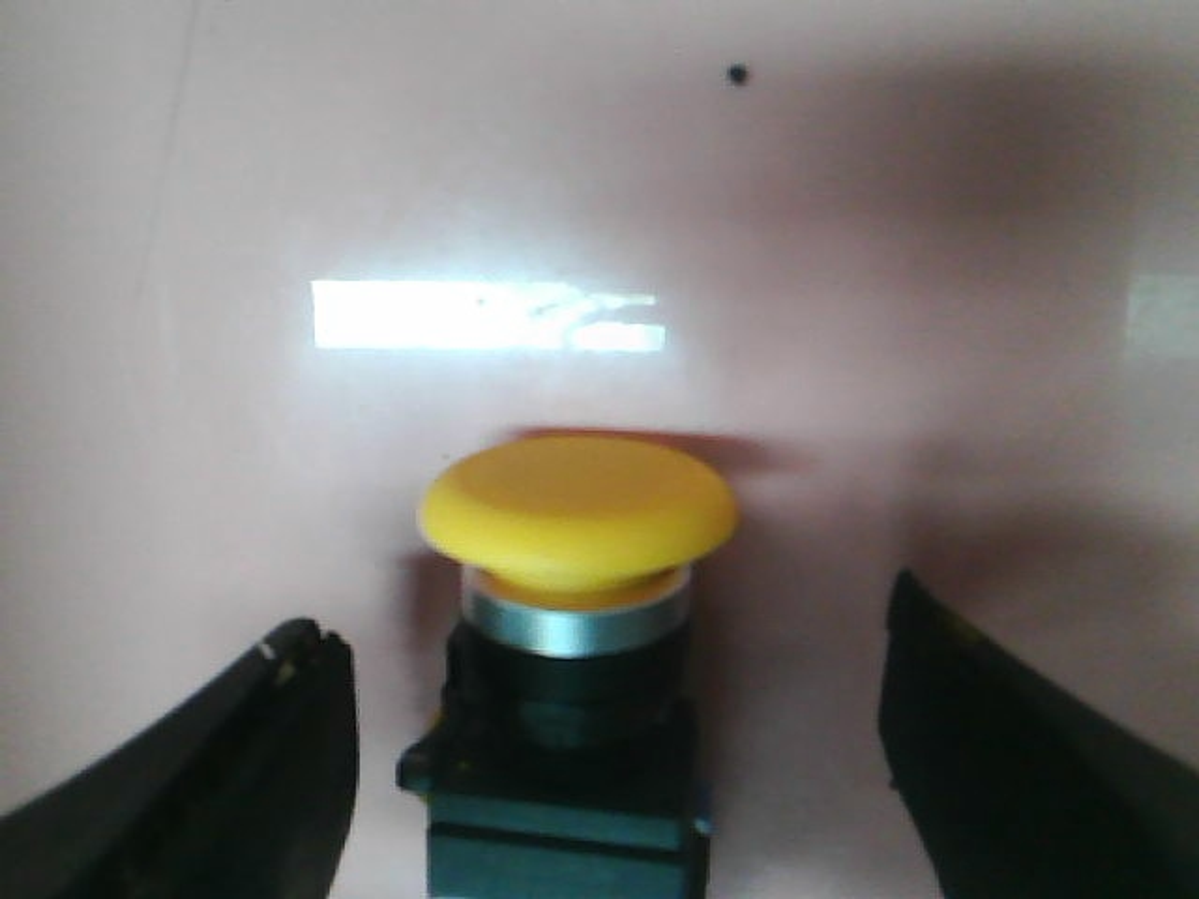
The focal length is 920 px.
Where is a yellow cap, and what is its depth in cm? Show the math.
Pixel: (581, 515)
Endpoints: (422, 514), (732, 528)
Span in the image = √((732 − 422)² + (528 − 514)²) = 310 px
Actual span ≈ 3.9 cm
Depth = focal length × actual span ÷ span in the image = 920 × 3.9 ÷ 310 = 11.6 cm
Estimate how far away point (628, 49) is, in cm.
12.8
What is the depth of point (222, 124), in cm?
13.7
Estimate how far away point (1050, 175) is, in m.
0.124
